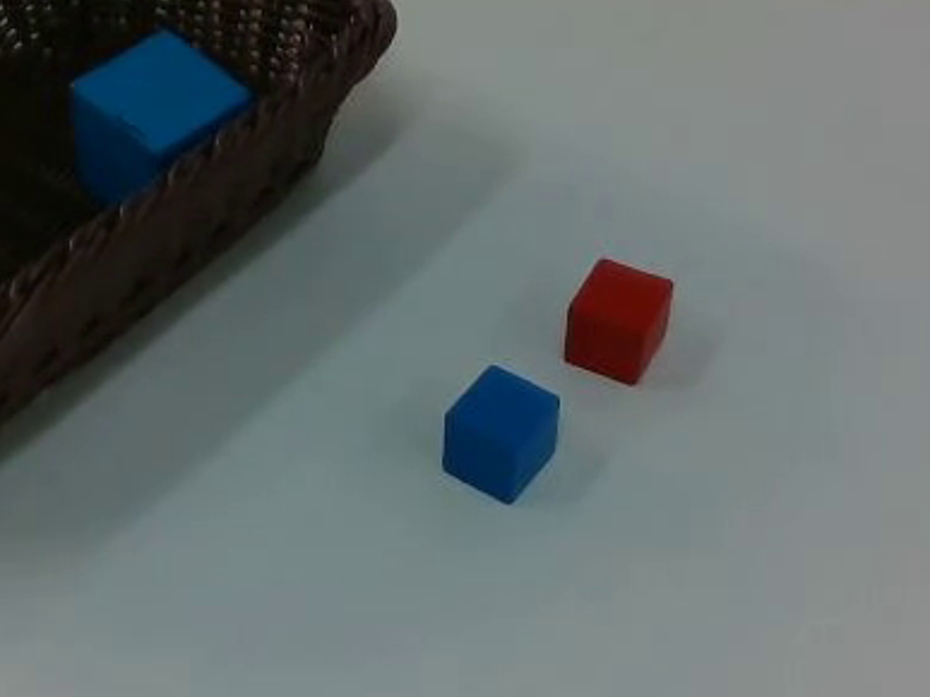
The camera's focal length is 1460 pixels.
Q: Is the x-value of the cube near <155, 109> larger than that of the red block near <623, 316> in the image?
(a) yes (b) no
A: b
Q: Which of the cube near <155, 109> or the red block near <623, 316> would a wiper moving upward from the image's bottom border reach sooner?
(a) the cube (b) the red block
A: b
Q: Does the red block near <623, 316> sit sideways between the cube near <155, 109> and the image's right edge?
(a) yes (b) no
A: a
